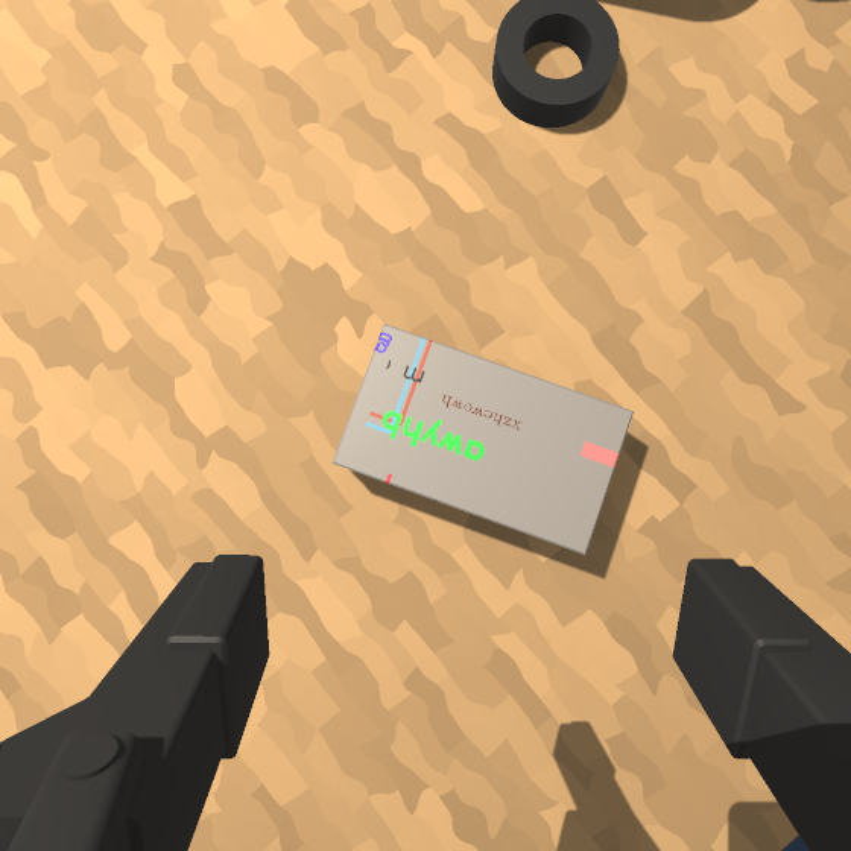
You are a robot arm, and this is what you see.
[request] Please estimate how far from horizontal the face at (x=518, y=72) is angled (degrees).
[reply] 0
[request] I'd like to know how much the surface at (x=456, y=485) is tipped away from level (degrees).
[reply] 0
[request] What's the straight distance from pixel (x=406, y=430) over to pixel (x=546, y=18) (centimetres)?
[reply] 20.7
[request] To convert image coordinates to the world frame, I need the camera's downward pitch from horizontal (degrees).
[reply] 85
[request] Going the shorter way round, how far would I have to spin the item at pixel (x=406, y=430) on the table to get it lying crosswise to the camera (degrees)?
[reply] 20
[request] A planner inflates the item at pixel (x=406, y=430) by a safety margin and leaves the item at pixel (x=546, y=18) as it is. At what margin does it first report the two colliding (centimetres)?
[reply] 12.5
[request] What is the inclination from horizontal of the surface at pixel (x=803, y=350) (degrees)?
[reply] 0
